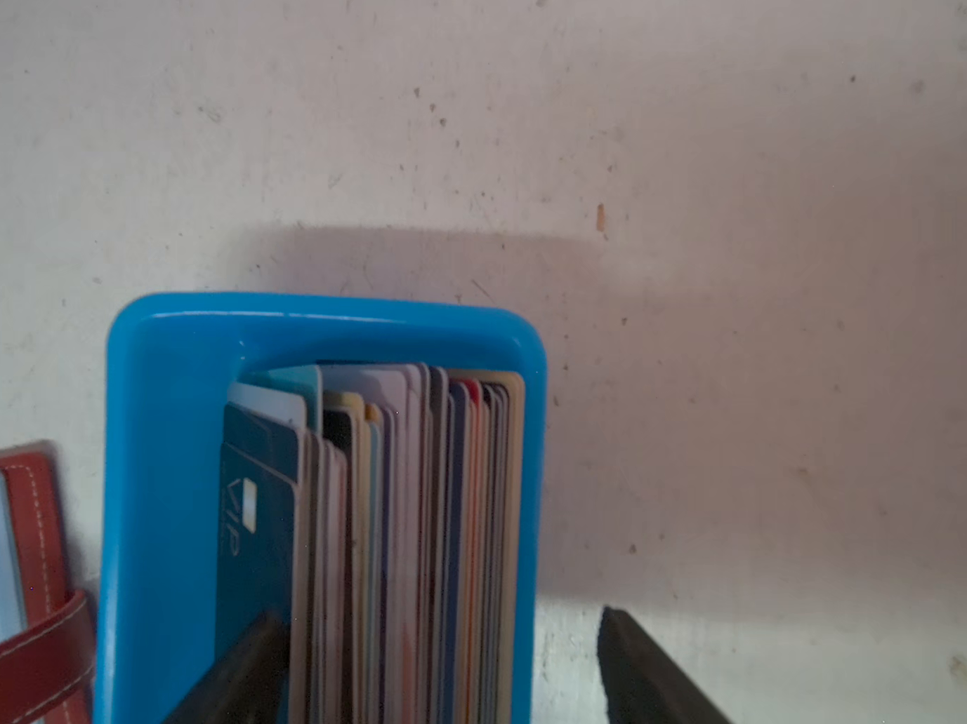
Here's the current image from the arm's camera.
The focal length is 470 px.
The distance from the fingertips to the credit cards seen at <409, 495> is 1.0 in.
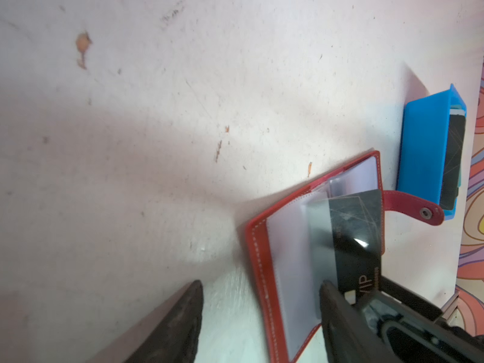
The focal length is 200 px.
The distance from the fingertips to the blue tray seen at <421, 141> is 9.0 in.
